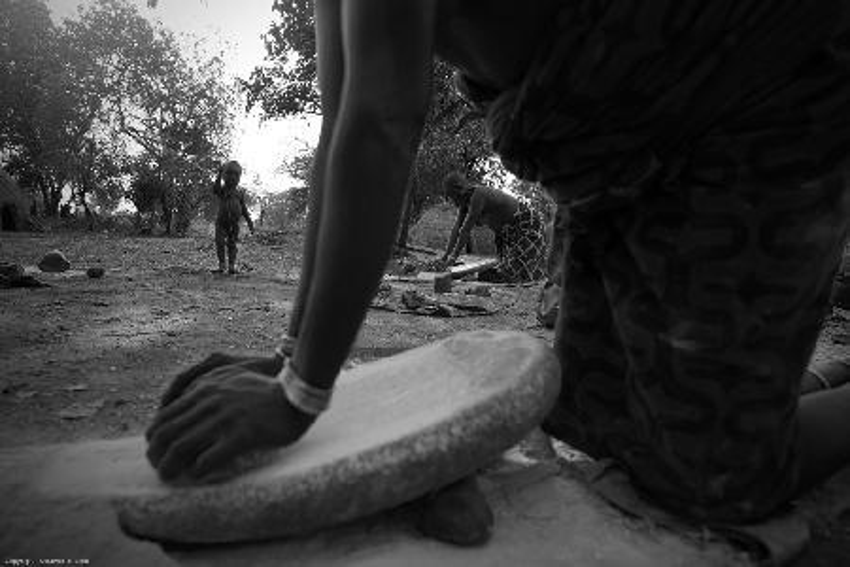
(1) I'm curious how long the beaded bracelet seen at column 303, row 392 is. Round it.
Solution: Probably 7 cm.
